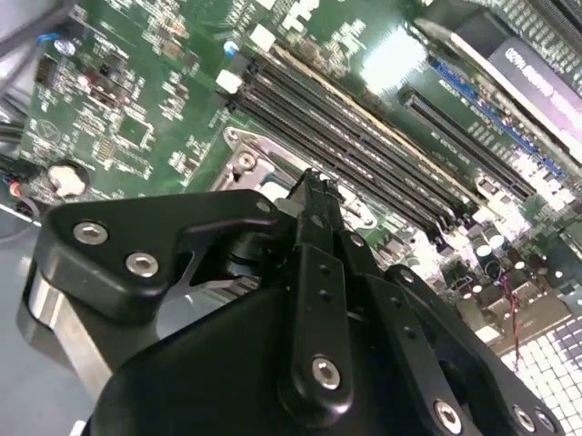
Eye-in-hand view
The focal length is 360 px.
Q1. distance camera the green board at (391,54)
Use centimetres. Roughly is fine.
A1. 16 centimetres

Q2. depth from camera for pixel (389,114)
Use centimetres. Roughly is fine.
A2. 18 centimetres

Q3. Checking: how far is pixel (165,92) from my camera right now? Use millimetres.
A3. 179 millimetres

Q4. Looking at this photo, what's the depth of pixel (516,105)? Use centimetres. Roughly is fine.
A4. 11 centimetres

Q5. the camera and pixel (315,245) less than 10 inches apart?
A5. yes

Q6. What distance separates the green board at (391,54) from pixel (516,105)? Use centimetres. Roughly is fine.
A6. 7 centimetres

